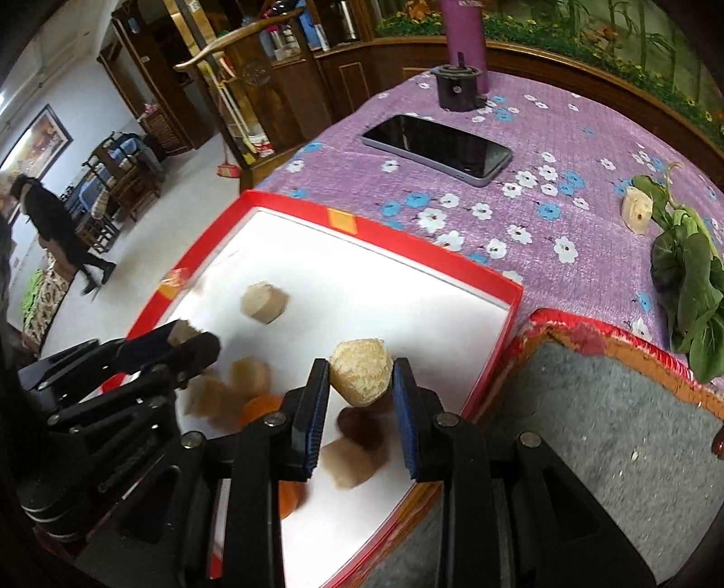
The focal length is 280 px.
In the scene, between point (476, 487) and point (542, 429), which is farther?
point (542, 429)

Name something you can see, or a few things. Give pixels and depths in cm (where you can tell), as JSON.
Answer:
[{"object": "orange fruit", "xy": [260, 407]}, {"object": "phone", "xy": [436, 147], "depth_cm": 25.0}, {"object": "dark red fruit", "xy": [359, 427], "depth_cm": 13.3}, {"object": "purple flowered cloth", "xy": [565, 149], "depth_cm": 22.5}]

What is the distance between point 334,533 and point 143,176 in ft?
11.266

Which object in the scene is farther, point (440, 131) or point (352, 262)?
point (440, 131)

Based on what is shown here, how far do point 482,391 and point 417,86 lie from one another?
0.458 metres

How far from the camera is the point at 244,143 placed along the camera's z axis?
1.797 meters

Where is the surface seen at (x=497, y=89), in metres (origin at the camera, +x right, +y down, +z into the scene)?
(0.235, -0.353, 0.327)

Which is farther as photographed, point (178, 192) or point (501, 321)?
point (178, 192)

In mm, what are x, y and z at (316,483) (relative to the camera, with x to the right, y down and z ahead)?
(-25, 107, 133)

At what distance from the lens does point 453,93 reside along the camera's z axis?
28.0cm

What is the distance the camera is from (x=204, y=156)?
242.4 cm

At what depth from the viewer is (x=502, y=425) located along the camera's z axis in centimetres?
12.2

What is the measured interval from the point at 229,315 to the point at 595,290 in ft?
0.929

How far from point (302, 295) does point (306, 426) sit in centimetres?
13.3

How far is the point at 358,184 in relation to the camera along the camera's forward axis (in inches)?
10.17

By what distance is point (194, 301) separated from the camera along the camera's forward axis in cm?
22.7

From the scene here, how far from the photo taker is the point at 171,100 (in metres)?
2.105

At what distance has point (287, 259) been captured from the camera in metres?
0.222
